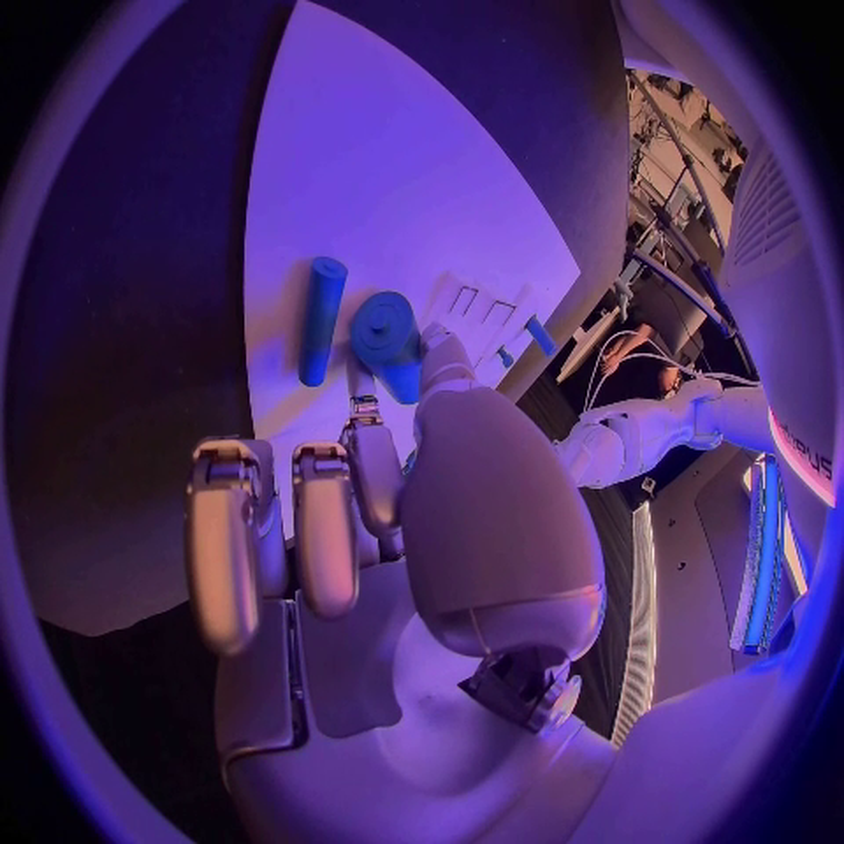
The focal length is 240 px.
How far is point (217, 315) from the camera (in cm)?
7.1
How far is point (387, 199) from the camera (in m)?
0.080
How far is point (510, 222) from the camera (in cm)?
12.8
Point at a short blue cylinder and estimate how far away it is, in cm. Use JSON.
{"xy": [385, 333], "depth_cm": 11.2}
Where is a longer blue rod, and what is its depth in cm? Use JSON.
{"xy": [317, 320], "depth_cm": 8.7}
